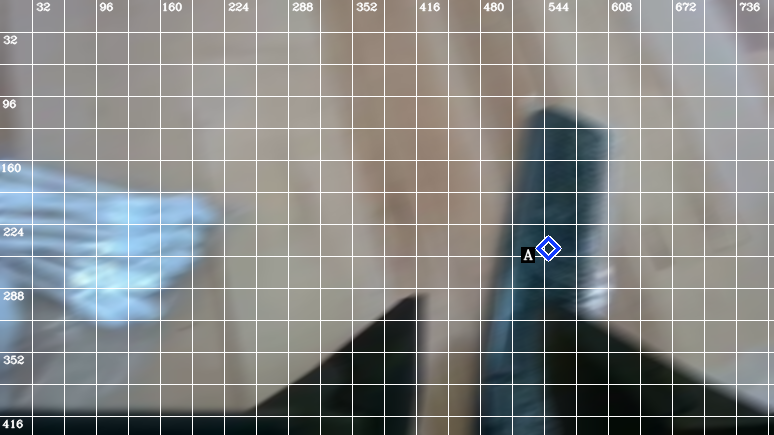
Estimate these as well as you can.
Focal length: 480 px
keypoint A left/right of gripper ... right
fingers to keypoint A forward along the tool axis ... 1.8 inches
